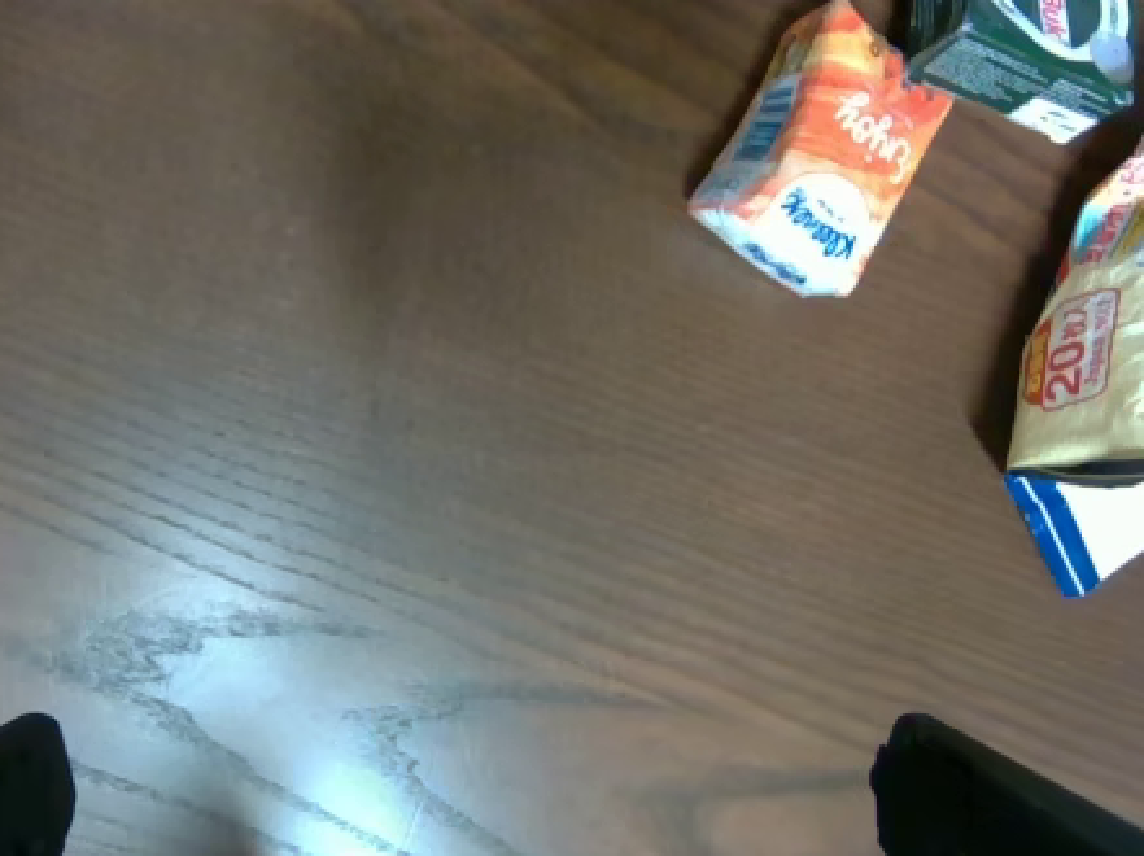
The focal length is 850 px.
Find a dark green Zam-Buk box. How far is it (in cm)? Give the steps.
Location: (1020, 53)
Endpoints: (909, 70), (1132, 70)
Size in pixels = 1132 − 909 = 223 px
Physical size ≈ 6.3 cm
Depth = focal length × physical size ÷ size in pixels = 850 × 6.3 ÷ 223 = 24.0 cm
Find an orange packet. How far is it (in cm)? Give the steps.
Location: (802, 190)
Endpoints: (753, 106), (904, 192)
Size in pixels = √((904 − 753)² + (192 − 106)²) = 174 px
Physical size ≈ 5.2 cm
Depth = focal length × physical size ÷ size in pixels = 850 × 5.2 ÷ 174 = 25.4 cm
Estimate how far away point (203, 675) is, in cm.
28.2
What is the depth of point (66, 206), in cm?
25.5
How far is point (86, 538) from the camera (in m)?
0.271
